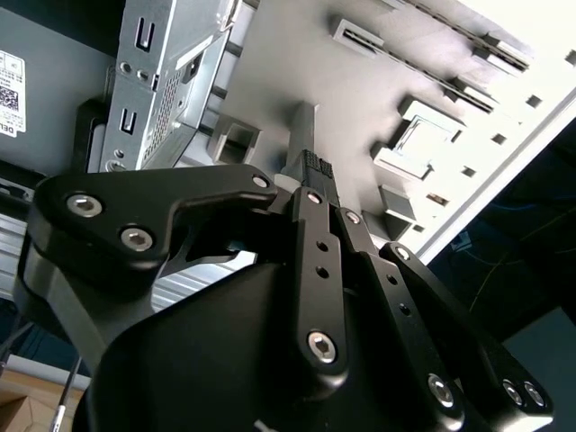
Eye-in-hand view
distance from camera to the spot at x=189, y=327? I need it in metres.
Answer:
about 0.067 metres
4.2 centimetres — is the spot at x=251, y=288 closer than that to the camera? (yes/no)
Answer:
no
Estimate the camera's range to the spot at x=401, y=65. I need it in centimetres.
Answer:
about 29.3 centimetres
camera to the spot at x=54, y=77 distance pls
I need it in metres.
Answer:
about 0.160 metres
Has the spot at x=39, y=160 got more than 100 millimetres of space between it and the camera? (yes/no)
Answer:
yes
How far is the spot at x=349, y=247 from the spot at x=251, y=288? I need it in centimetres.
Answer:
about 4.2 centimetres
